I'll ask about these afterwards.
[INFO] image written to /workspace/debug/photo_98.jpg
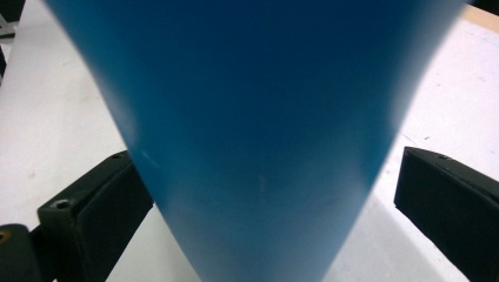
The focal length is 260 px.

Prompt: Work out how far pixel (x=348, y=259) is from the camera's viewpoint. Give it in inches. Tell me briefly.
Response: Its depth is about 5.4 in.

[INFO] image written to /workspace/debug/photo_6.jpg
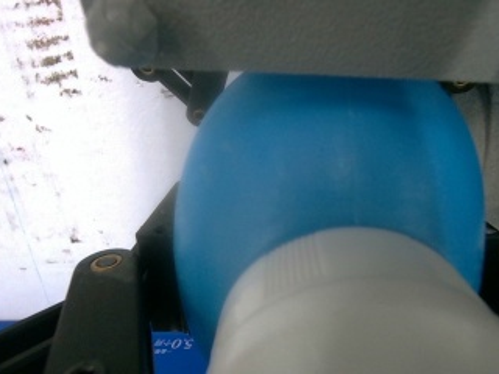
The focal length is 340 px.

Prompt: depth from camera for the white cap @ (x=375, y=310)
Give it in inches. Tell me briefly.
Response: Around 2.1 in.

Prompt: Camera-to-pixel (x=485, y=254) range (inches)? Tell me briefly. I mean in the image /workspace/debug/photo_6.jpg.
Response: The camera is 3.4 in from pixel (x=485, y=254).

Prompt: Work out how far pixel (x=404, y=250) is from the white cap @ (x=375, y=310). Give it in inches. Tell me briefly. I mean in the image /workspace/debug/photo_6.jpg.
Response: Estimated: 0.7 in.

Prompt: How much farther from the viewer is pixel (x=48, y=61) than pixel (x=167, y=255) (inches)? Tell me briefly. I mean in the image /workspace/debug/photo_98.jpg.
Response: My estimate is 5.3 in.

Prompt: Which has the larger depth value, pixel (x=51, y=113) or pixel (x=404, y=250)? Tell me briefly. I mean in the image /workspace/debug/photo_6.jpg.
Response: Pixel (x=51, y=113) is deeper.

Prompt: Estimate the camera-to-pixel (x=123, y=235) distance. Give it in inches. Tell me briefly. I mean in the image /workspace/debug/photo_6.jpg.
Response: 10.8 in.

